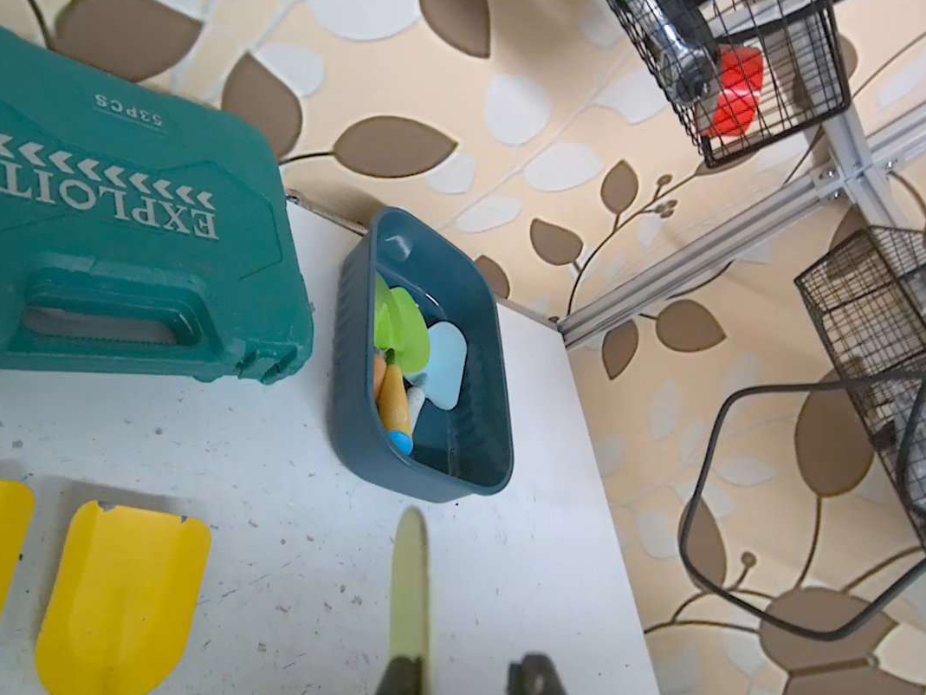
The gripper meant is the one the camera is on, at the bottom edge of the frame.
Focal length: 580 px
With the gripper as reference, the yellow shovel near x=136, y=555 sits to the left.
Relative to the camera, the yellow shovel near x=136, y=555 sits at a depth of 31 cm.
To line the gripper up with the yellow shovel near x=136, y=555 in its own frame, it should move 18 cm to the left and 14 cm down.
